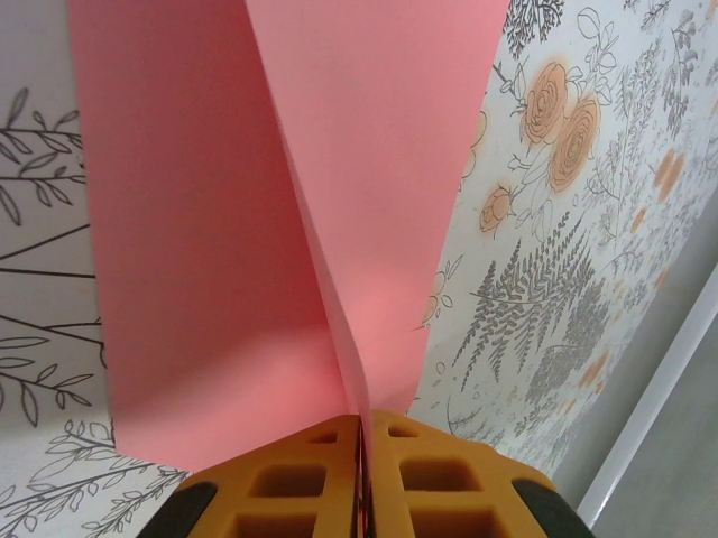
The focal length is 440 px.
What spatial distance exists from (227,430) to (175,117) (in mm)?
75

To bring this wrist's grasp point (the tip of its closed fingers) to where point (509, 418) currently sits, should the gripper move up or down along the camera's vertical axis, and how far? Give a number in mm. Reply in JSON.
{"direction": "down", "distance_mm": 67}

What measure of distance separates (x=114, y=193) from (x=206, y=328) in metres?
0.034

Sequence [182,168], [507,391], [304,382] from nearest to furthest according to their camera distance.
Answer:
[182,168] → [304,382] → [507,391]

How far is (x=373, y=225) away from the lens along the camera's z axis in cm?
11.6

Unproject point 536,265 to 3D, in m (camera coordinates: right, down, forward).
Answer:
(0.087, -0.002, 0.211)

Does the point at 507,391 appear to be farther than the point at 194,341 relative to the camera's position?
Yes

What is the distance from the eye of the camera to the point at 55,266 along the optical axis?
0.068 m

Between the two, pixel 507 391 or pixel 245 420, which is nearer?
pixel 245 420

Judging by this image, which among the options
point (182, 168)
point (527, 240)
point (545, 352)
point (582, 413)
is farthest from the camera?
point (582, 413)

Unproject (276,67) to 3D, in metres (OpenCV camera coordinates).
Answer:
(-0.014, -0.036, 0.079)

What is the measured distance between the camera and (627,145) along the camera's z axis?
232 mm

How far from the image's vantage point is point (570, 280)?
26.1cm

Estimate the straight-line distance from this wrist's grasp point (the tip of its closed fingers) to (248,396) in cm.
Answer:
3.2

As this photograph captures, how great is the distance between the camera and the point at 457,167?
13.2 cm

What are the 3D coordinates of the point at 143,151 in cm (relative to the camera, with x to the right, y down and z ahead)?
(-3.3, -1.9, 6.9)

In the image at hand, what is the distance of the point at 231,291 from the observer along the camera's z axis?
0.093m

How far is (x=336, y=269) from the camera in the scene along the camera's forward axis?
0.113 m

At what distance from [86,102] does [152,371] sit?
5.1 cm

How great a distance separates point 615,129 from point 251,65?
7.78 inches

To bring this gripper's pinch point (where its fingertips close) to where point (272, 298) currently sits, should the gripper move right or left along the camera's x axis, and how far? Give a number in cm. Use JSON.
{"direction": "left", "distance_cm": 2.1}

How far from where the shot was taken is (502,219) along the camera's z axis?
0.165 metres

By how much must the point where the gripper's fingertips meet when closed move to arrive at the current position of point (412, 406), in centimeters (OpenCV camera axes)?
(2.2, 2.1, 8.7)

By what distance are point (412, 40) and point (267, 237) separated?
5.5cm

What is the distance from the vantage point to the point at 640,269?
40.0 cm

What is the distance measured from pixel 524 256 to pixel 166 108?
0.165m

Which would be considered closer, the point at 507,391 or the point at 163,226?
the point at 163,226
